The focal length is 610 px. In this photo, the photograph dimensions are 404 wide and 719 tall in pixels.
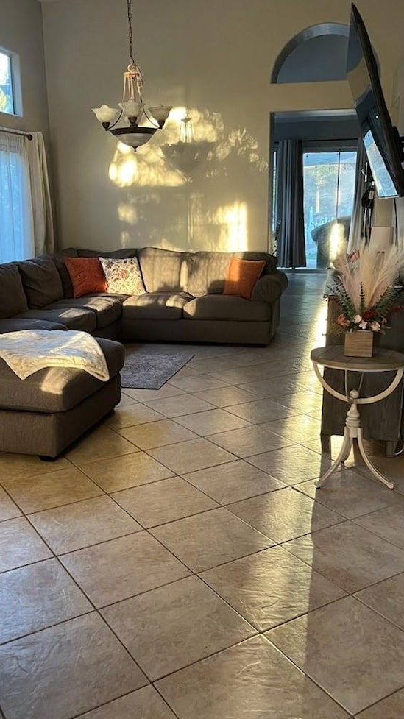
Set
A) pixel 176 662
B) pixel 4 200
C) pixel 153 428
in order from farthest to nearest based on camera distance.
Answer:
pixel 4 200 > pixel 153 428 > pixel 176 662

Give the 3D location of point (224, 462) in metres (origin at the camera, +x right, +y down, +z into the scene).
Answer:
(0.12, 0.55, 3.28)

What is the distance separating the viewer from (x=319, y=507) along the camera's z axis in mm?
2802

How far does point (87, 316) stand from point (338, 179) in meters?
7.64

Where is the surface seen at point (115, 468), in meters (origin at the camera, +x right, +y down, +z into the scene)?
(-0.45, 0.57, 3.20)

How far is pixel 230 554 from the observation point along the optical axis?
244 cm

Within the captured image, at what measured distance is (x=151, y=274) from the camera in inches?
256

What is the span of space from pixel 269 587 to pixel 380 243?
2864 mm

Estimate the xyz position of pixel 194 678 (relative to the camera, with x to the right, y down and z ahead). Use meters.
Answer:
(-0.02, 0.93, 1.81)

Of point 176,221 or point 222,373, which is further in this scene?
point 176,221

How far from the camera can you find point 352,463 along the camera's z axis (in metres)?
3.27

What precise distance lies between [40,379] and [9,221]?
334 cm

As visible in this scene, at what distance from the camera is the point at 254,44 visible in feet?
20.0

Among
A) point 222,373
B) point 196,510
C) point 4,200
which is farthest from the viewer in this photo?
point 4,200

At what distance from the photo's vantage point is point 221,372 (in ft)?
16.5

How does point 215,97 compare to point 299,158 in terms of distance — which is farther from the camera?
point 299,158

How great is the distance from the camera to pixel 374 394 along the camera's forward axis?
330 cm

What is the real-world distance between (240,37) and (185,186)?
5.15 feet

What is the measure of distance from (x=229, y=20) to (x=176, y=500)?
5.25 m

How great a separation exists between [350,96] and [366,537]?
481 cm

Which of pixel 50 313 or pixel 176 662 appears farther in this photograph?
pixel 50 313

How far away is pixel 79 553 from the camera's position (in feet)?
7.99

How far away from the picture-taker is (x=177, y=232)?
670 centimetres
